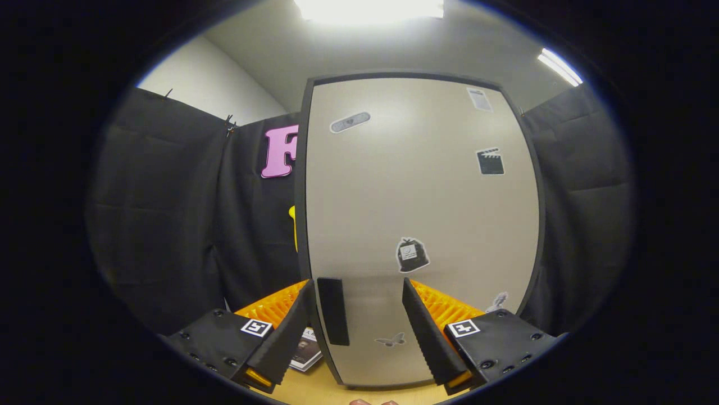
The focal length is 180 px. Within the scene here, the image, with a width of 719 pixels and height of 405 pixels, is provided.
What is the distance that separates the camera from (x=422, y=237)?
208 millimetres

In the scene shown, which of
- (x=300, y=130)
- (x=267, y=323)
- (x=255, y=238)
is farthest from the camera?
(x=255, y=238)

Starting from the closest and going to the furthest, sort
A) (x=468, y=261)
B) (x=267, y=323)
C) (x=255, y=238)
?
1. (x=267, y=323)
2. (x=468, y=261)
3. (x=255, y=238)

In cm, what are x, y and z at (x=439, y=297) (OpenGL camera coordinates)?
(6.0, -7.8, -10.9)

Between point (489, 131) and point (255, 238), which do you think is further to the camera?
point (255, 238)

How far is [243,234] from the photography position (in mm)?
748

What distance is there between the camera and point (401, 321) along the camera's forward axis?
205 mm

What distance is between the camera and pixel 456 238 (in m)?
0.20

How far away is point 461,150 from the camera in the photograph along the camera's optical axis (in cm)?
20.7

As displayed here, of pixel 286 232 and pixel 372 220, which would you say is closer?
pixel 372 220

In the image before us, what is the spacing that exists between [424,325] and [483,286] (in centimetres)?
18.5

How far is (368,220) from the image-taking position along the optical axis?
217 millimetres

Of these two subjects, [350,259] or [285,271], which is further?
[285,271]

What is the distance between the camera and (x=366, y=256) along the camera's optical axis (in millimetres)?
215

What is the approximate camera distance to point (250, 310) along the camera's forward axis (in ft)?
0.27

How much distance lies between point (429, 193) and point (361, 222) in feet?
0.31

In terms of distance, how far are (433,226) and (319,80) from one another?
0.34 m

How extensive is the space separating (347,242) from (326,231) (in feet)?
0.10

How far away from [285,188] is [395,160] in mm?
730

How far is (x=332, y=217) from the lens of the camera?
22.2 cm

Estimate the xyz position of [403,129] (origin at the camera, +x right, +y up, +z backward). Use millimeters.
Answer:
(58, 119, -219)

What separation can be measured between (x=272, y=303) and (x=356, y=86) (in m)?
0.34

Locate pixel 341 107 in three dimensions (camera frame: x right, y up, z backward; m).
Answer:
(-0.029, 0.172, -0.233)
